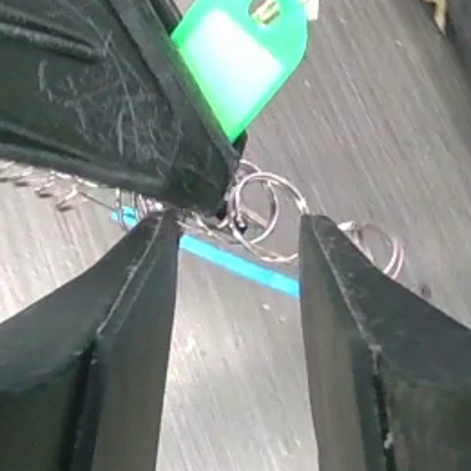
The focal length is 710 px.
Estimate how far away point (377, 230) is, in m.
0.450
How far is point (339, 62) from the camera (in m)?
0.483
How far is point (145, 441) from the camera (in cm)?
10.3
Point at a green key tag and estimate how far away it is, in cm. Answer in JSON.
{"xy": [243, 35], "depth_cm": 13.3}
